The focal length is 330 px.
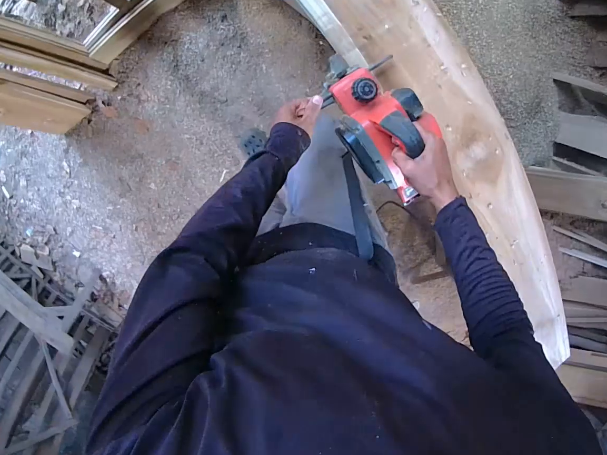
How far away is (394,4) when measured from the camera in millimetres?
495

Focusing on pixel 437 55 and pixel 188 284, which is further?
pixel 437 55

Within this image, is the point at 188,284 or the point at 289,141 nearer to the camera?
the point at 188,284

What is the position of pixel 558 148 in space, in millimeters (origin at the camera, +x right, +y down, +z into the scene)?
(1272, -373, 1206)

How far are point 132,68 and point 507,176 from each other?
1.38 meters

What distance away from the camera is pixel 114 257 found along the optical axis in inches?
60.60

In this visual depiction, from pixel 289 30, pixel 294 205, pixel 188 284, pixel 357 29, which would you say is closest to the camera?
pixel 188 284

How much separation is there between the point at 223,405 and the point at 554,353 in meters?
1.14

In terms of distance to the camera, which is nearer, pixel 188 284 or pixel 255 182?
pixel 188 284

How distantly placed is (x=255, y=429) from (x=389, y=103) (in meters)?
0.49

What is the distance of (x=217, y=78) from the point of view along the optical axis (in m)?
1.19

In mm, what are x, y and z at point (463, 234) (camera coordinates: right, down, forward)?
(228, 13, 424)

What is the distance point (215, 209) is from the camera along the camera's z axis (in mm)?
409

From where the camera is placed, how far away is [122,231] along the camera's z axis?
146.9cm

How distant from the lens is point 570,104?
1.14 metres

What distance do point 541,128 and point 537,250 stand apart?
0.88 m

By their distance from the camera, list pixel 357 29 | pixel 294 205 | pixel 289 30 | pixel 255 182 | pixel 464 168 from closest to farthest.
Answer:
pixel 255 182
pixel 357 29
pixel 464 168
pixel 294 205
pixel 289 30

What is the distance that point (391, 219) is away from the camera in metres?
1.51

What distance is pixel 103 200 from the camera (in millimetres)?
1386

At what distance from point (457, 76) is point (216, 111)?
3.212 feet

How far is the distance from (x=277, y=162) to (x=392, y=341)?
1.014 feet

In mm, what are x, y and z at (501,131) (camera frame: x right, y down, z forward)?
(427, -201, 579)

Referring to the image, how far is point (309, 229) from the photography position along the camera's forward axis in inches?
22.22
